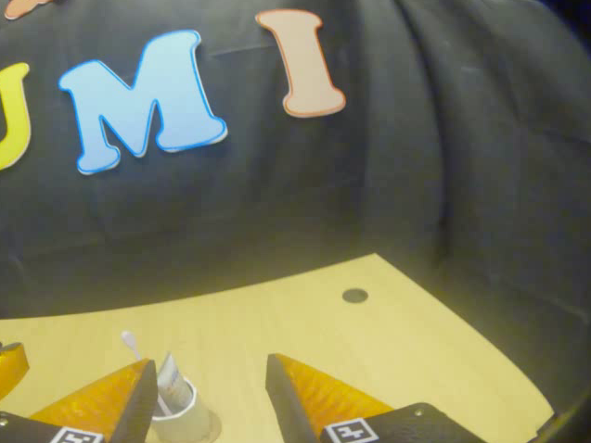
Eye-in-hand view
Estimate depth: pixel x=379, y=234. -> ~730 mm
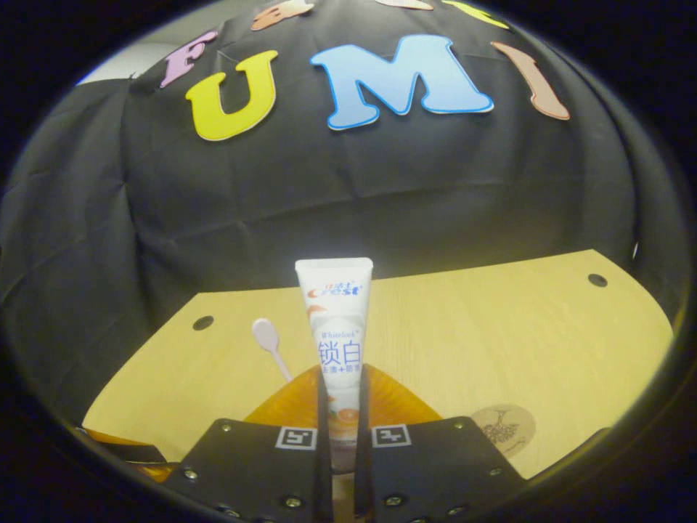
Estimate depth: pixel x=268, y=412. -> ~78 mm
